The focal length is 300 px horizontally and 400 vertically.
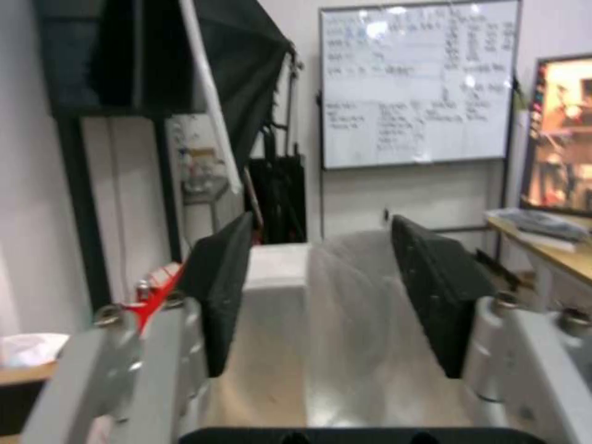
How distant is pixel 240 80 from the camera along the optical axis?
114.1cm

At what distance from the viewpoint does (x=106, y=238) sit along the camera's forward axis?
0.875 meters

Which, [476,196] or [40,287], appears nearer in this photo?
[40,287]

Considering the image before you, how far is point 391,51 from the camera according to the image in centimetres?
224.5

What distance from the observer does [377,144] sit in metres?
2.409

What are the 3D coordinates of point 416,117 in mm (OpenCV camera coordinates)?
(957, -642, 2377)

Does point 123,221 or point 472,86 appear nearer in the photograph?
point 123,221

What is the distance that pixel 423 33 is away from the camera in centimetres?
223.1

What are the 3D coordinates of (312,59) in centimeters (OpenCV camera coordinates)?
(13.2, -98.4, 237.2)

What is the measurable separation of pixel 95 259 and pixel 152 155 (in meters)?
0.461

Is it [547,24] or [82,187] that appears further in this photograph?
[547,24]

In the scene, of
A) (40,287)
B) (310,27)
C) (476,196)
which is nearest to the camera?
(40,287)

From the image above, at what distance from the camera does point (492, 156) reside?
251.8cm

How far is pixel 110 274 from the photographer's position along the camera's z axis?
899 millimetres

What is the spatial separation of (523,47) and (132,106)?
9.484 feet

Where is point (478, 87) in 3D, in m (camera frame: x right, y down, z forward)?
(1.441, -0.816, 2.353)

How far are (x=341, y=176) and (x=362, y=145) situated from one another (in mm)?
331

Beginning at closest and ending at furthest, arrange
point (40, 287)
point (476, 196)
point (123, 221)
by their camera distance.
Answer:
point (40, 287)
point (123, 221)
point (476, 196)

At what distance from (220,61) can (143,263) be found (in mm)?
618

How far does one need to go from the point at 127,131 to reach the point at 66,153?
296 mm

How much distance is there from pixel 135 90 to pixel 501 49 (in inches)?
102.82

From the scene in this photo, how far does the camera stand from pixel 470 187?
2.764 m

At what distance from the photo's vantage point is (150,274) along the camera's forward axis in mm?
1157
